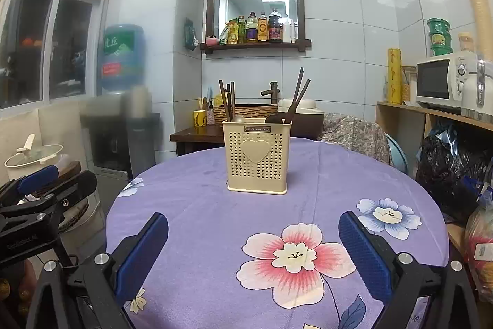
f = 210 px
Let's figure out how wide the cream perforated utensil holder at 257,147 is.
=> ~13.0 centimetres.
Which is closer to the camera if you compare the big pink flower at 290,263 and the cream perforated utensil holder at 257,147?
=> The big pink flower.
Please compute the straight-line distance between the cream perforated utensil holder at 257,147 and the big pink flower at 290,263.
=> ~24.0 centimetres.
